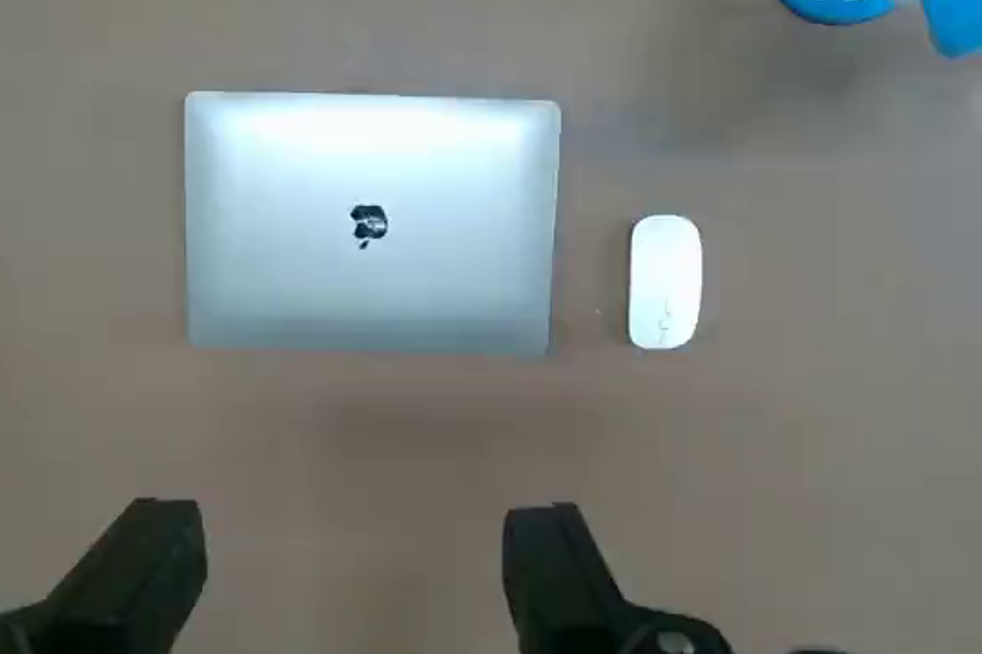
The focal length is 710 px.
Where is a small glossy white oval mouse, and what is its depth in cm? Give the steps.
Position in the image: (662, 279)
Edges: (664, 215), (664, 348)
Apparent size = 348 - 215 = 133 px
Physical size: about 11.0 cm
Distance = focal length * physical size / apparent size = 710 * 11.0 / 133 = 58.7 cm
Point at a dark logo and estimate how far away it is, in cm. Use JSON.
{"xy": [370, 224], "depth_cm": 58.0}
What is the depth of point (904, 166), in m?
0.57
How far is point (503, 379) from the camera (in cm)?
60.6
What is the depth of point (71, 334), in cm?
60.6
